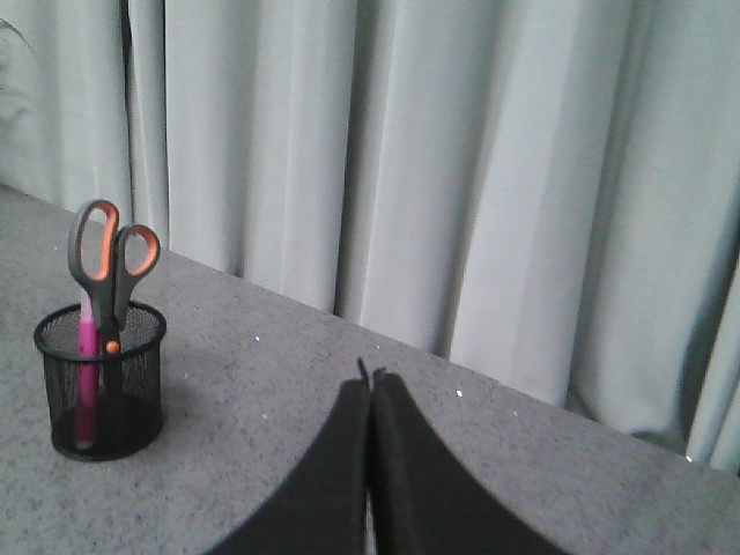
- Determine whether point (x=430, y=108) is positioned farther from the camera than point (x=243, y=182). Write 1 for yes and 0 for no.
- 0
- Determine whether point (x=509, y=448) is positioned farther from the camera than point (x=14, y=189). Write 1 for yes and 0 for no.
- 0
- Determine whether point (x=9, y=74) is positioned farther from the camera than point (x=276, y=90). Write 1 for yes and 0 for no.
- 1
